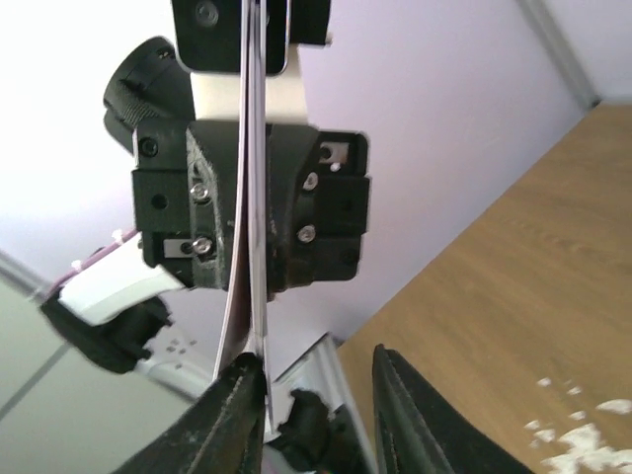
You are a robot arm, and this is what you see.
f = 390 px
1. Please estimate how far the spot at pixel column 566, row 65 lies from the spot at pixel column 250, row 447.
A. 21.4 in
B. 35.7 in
B.
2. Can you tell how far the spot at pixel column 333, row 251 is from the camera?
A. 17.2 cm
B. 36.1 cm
A.
